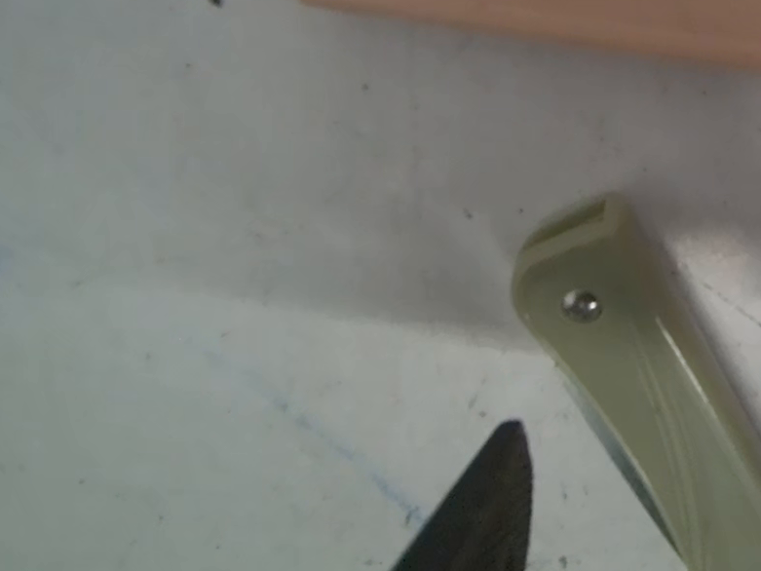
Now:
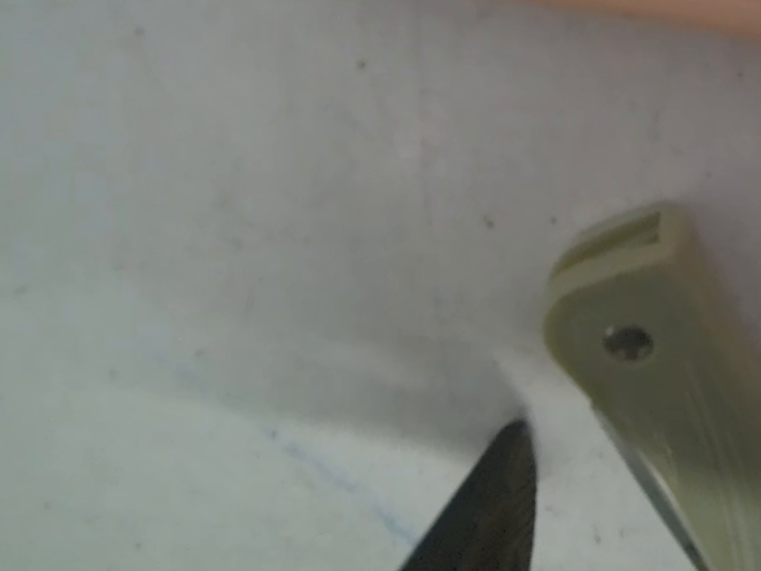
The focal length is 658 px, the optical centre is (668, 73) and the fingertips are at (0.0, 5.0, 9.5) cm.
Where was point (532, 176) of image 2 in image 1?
[502, 173]
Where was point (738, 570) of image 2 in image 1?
[682, 507]
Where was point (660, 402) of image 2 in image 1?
[610, 356]
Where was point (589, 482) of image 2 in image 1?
[556, 443]
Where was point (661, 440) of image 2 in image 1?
[612, 390]
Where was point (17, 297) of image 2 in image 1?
[73, 290]
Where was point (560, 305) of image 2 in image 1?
[525, 277]
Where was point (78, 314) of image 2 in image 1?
[122, 303]
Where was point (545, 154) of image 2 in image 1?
[512, 155]
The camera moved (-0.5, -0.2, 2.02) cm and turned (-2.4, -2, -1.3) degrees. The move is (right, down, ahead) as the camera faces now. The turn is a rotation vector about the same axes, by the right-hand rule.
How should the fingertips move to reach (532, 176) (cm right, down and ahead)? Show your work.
Same point in image 1: (502, 173)
Lens distortion: small
With the camera's turn undone = (502, 173) rotated by (2.4, 2, 1.3) degrees = (525, 141)
Parallax in y = 141 − 176 = -35 px
Pixels from centre = 141 − 73 = 68 px
Depth = (focal length × move down − pixels from centre × move ahead) ÷ parallax = (658 × (-0.2) − 68 × 2.02) ÷ (-35) = (-131.6 − 137.36) ÷ (-35) = -268.96 ÷ (-35) = 7.7 cm
Right of the camera = (x − centre x) × depth ÷ focal length = (532 − 668) × 7.7 ÷ 658 = -1.6 cm
Down from the camera = (y − centre y) × depth ÷ focal length = (176 − 73) × 7.7 ÷ 658 = 1.2 cm
From the fingertips = (right, down, depth) − fingertips = (-1.6, 1.2, 7.7) − (0.0, 5.0, 9.5) = (-1.6, -3.8, -1.8) cm
Would closing now pinch that exact spot? no
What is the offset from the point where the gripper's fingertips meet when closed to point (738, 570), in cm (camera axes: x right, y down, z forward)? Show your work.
Same point in image 1: (682, 507)
Lens distortion: small
With the camera's turn undone = (682, 507) rotated by (2.4, 2, 1.3) degrees = (695, 469)
Parallax in y = 469 − 570 = -101 px
Pixels from centre = 469 − 73 = 396 px
Depth = (focal length × move down − pixels from centre × move ahead) ÷ parallax = (658 × (-0.2) − 396 × 2.02) ÷ (-101) = (-131.6 − 799.92) ÷ (-101) = -931.52 ÷ (-101) = 9.2 cm
Right of the camera ≈ 1.0 cm
Down from the camera ≈ 6.5 cm
From the fingertips = (right, down, depth) − fingertips = (1.0, 6.5, 9.2) − (0.0, 5.0, 9.5) = (1.0, 1.5, -0.3) cm
Would closing now pinch that exact spot? maybe
